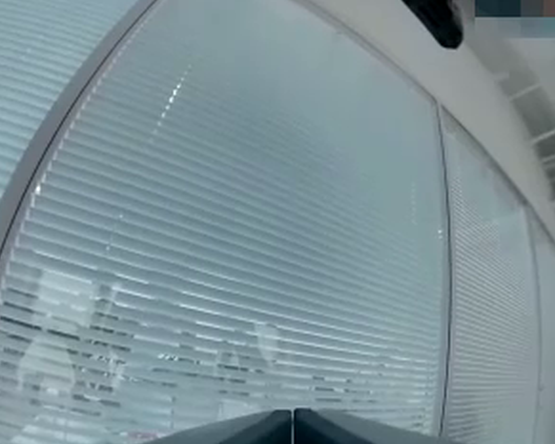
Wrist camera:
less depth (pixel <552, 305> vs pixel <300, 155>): Pixel <300, 155>
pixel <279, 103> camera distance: 28.5 inches
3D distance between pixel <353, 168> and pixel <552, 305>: 76.7 inches
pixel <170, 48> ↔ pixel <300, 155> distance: 15.6 inches
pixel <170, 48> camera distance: 24.8 inches
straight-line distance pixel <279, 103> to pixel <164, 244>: 17.9 inches
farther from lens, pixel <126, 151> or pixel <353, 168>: Pixel <353, 168>
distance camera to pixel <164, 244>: 19.2 inches
